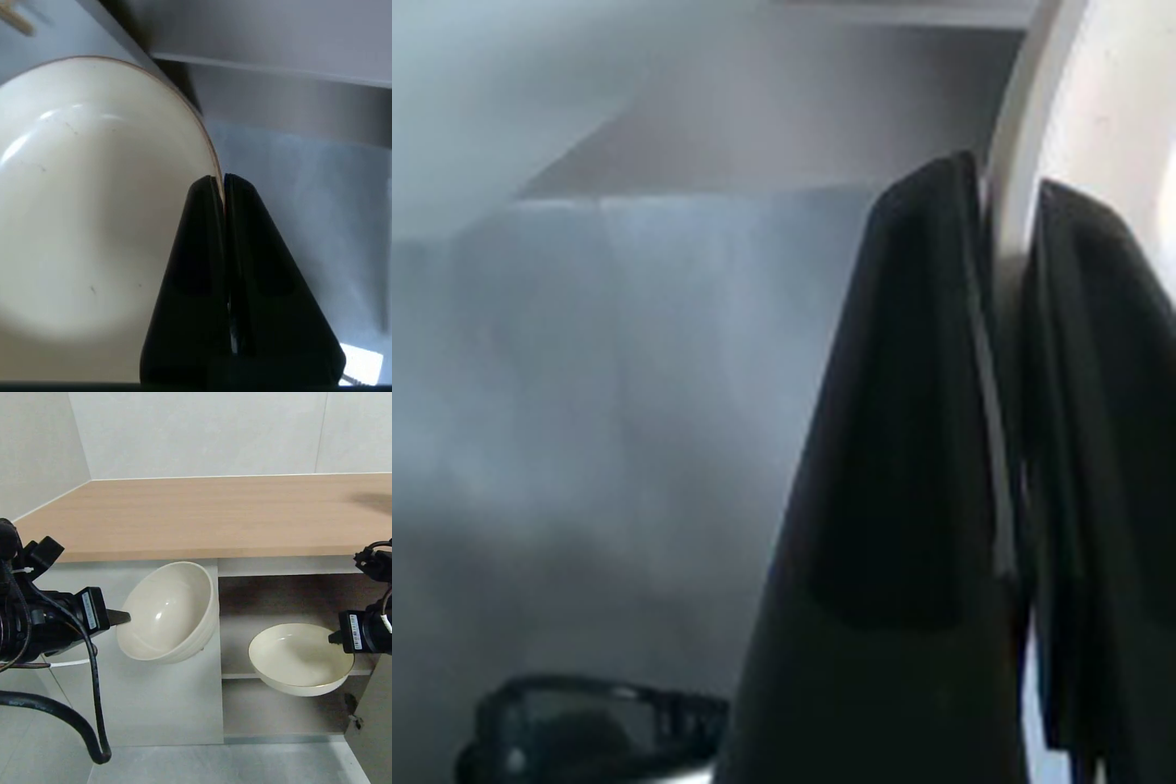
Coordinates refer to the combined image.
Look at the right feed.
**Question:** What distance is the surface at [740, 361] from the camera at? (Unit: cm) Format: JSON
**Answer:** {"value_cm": 88.7}

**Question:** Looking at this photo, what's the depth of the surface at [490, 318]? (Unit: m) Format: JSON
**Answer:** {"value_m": 0.820}

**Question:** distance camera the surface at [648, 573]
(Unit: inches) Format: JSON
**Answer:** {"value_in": 34.3}

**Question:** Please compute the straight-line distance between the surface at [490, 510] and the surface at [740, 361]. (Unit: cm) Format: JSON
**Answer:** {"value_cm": 18.1}

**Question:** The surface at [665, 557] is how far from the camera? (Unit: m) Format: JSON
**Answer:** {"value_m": 0.876}

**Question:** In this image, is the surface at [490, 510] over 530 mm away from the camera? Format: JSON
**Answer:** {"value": true}

